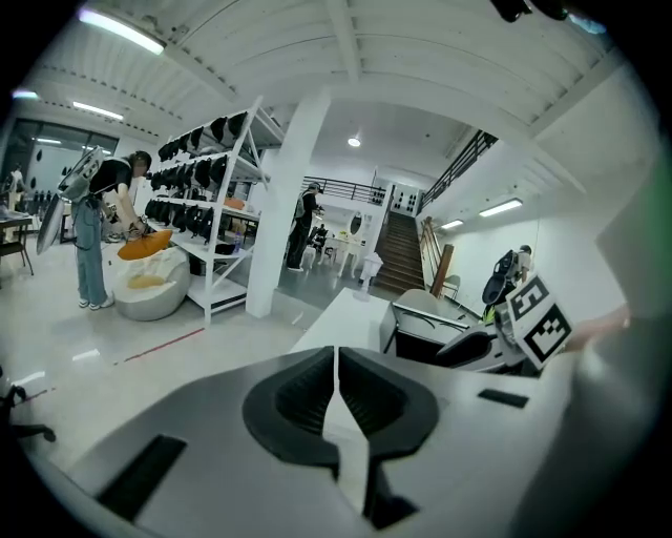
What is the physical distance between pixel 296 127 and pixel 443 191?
4.024m

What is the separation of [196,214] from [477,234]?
17.499 feet

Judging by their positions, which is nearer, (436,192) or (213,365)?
(213,365)

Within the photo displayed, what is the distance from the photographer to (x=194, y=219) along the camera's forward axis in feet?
3.370

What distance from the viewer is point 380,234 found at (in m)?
3.076

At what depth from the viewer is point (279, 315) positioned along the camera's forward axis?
5.629 ft

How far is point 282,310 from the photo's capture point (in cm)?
169.6

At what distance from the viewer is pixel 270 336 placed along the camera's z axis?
1.365 meters

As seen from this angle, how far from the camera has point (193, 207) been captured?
1044 millimetres

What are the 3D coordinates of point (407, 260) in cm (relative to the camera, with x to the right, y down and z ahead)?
(196.9, -22.7, 406.2)

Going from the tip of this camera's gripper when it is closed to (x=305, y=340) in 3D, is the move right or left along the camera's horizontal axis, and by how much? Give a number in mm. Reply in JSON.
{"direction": "left", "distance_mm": 65}

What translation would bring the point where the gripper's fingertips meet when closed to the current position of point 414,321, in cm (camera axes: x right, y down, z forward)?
(17.2, 6.7, 22.0)

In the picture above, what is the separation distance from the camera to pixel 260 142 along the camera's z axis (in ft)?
4.711

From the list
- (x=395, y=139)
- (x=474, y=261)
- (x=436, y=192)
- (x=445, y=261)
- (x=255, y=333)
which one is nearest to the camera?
(x=255, y=333)

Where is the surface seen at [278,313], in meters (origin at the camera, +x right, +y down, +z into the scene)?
(-0.641, 0.516, 1.713)

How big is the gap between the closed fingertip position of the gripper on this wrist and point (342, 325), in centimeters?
29.0

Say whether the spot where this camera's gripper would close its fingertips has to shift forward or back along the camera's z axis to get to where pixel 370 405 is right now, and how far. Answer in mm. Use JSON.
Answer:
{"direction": "back", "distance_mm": 39}

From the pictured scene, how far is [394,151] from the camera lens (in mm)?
5553

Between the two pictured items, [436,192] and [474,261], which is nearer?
[474,261]

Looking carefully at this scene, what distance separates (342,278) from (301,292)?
144.5 cm

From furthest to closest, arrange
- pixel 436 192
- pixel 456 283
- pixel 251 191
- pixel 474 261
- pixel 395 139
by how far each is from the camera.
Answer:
pixel 251 191 > pixel 395 139 > pixel 436 192 > pixel 456 283 > pixel 474 261

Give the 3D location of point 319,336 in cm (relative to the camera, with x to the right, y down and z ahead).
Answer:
(-3.2, 14.2, 31.2)

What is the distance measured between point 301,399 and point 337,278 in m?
3.042

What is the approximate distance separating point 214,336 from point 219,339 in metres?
0.063

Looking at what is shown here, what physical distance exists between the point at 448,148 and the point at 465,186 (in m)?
4.056

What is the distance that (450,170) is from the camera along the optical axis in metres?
3.372

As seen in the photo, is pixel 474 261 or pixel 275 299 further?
pixel 474 261
